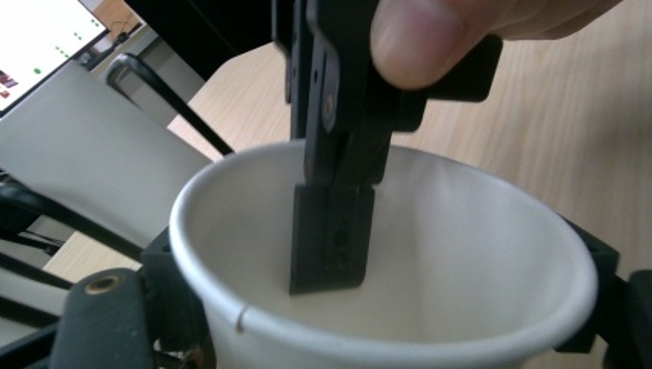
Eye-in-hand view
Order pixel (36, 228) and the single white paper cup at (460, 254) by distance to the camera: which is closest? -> the single white paper cup at (460, 254)
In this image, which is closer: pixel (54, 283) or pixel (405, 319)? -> pixel (405, 319)
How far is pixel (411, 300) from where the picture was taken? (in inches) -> ~3.8 inches
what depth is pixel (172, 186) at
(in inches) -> ~6.4 inches
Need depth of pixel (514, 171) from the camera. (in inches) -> ~6.5 inches
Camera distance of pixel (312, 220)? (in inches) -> ~3.4 inches
